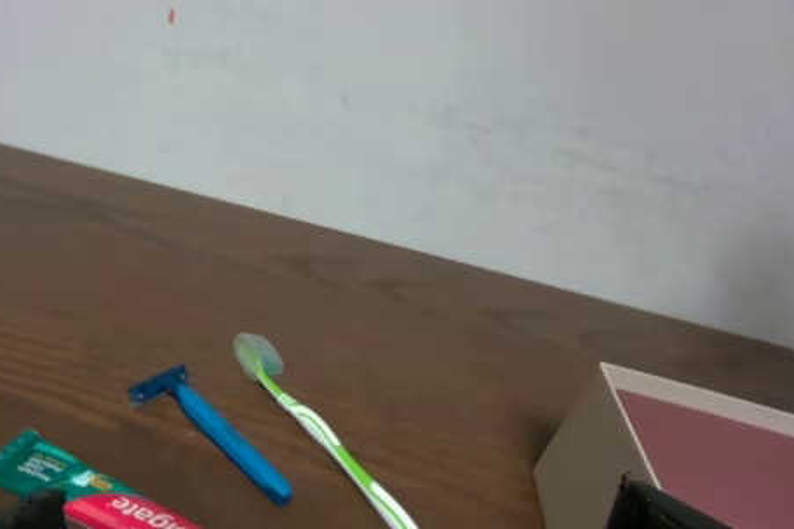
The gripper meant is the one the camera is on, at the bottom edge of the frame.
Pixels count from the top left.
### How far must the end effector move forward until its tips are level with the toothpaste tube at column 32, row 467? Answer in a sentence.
Measured along the approach axis, the fingertips are short of the toothpaste tube at column 32, row 467 by 14.1 centimetres.

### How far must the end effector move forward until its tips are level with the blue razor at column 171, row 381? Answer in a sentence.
Measured along the approach axis, the fingertips are short of the blue razor at column 171, row 381 by 22.2 centimetres.

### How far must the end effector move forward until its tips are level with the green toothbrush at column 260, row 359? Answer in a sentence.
Measured along the approach axis, the fingertips are short of the green toothbrush at column 260, row 359 by 25.9 centimetres.

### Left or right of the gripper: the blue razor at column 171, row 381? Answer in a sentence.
The side of the gripper that the blue razor at column 171, row 381 is on is the left.

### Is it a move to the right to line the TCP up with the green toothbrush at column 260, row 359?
nope

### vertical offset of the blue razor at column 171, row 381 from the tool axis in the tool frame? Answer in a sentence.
In the end effector's frame, the vertical correction needed to align with the blue razor at column 171, row 381 is 11.7 centimetres down.

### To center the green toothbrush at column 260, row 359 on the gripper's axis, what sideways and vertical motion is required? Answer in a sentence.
To center the green toothbrush at column 260, row 359 on the tool axis, the gripper moves 4.6 centimetres to the left and 12.3 centimetres down.

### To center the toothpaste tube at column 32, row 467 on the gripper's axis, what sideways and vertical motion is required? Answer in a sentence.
The alignment correction needed for the toothpaste tube at column 32, row 467 in gripper coordinates is 14.4 centimetres to the left and 11.5 centimetres down.

